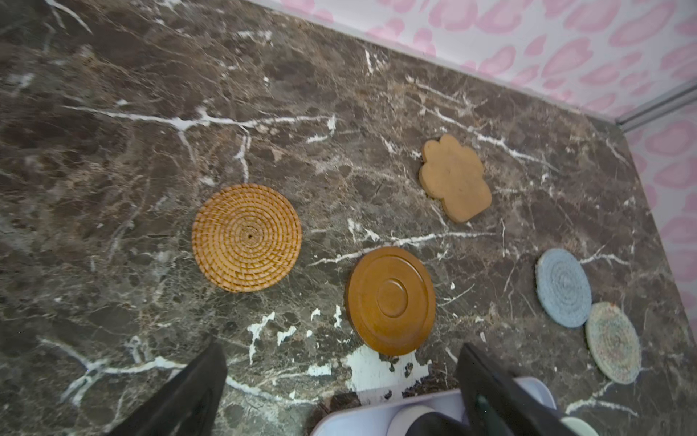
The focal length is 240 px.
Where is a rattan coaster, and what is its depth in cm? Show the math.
Location: (248, 230)
Opposite edges: (246, 184), (246, 291)
Size in the image = 291 - 184 = 107 px
Physical size: about 10.5 cm
Depth = focal length * physical size / size in the image = 240 * 10.5 / 107 = 23.6 cm
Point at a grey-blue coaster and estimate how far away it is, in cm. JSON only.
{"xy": [562, 280], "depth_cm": 36.2}
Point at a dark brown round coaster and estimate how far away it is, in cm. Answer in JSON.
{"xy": [390, 303], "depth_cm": 27.6}
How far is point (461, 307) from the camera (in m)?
0.31
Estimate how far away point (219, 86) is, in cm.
29.1
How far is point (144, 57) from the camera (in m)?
0.27
